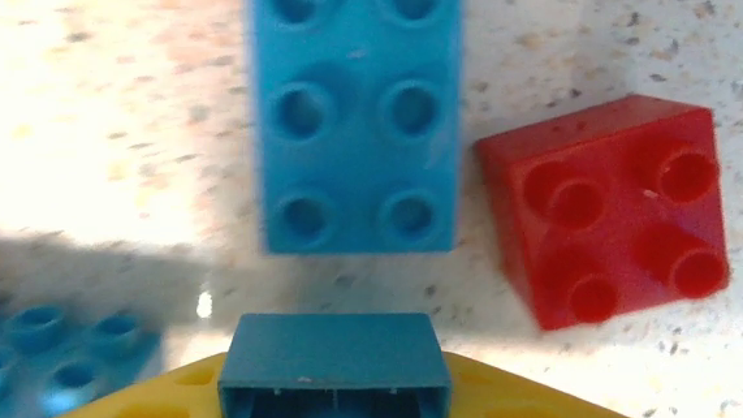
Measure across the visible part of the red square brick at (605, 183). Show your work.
Real span ≈ 3.5 cm
Edges: (587, 108), (635, 310)
Apparent span = √((635 − 587)² + (310 − 108)²) = 208 px
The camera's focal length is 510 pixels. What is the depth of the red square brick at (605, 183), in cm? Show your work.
Distance = focal length × real span ÷ apparent span = 510 × 3.5 ÷ 208 = 8.6 cm
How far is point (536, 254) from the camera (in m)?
0.082
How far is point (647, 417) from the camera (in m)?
0.112
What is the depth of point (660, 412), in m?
0.112
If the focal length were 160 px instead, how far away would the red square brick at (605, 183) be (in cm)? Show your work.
Distance = focal length × real span ÷ apparent span = 160 × 3.5 ÷ 208 = 2.7 cm
